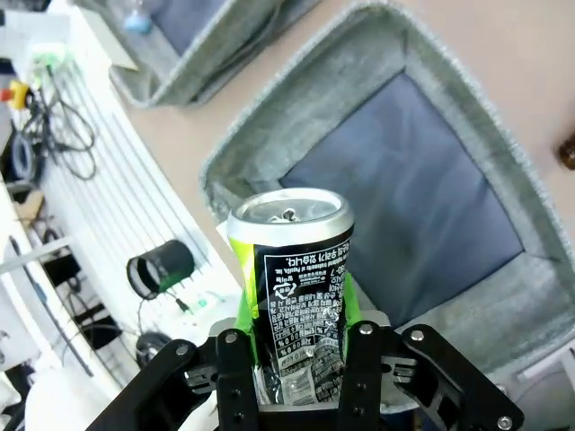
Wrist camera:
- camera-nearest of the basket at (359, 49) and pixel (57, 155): The basket at (359, 49)
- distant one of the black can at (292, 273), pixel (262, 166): Pixel (262, 166)
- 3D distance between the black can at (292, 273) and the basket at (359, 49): 0.194m
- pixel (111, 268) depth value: 0.659m
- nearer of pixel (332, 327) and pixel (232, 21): Pixel (332, 327)
